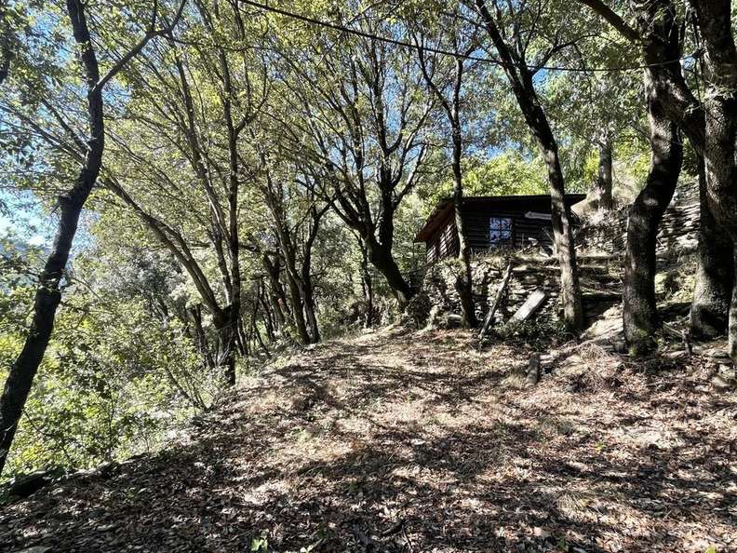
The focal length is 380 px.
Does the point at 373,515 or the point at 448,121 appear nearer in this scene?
the point at 373,515

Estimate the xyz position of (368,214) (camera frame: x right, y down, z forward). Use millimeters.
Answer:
(42, -2142, 13683)

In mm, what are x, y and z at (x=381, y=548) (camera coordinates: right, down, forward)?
(121, 2371, 3131)

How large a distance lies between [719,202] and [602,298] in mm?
3726

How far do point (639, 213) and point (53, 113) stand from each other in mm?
11072

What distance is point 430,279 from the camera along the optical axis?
526 inches

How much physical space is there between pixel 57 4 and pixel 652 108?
31.8ft

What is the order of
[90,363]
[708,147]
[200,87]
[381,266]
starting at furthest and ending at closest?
[381,266] → [200,87] → [90,363] → [708,147]

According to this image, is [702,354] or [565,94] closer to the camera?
[702,354]

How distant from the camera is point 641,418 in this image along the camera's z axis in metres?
4.42

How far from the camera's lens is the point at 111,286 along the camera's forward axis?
66.0 ft

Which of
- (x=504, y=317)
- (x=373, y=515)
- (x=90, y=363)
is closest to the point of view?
(x=373, y=515)

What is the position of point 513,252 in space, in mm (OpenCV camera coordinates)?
(4367, -660, 11324)

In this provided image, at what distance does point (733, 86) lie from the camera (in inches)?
172

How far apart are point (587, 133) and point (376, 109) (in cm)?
617

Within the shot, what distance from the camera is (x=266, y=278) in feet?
79.6

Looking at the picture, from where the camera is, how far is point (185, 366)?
769cm

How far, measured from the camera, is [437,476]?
13.4 feet

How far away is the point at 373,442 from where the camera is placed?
511cm

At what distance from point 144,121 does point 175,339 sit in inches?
245

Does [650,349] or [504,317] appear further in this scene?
[504,317]

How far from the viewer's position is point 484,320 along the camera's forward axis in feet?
32.9

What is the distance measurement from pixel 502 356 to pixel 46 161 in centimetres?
846
